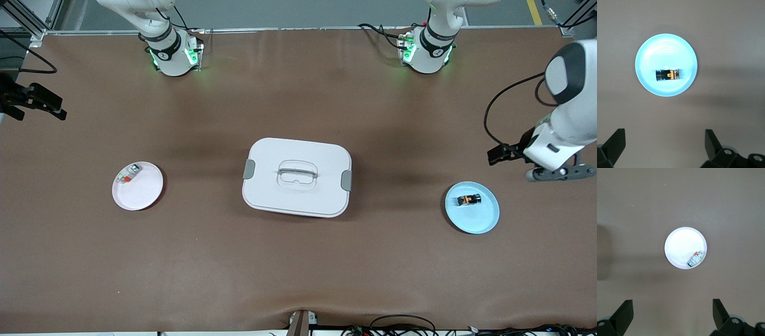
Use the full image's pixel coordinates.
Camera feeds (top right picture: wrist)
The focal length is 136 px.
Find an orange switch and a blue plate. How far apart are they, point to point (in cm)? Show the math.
Orange switch: pixel (667, 75), depth ~ 38.9 cm
Blue plate: pixel (665, 47), depth ~ 40.1 cm
Gap in the image plane ~ 8.4 cm
Depth gap = 40.1 - 38.9 = 1.2 cm
Straight-line distance = sqrt(gap in the image plane**2 + depth gap**2) = sqrt(8.4**2 + 1.2**2) = 8.5 cm
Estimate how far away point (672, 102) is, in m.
0.442
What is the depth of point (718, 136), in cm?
45.3
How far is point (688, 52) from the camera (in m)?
0.397
